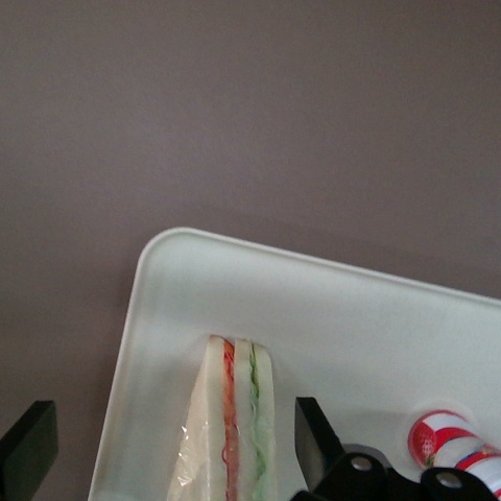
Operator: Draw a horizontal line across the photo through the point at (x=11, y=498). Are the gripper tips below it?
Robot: no
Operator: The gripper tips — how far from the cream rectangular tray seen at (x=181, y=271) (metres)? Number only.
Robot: 0.14
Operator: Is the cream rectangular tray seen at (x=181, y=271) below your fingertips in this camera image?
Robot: no
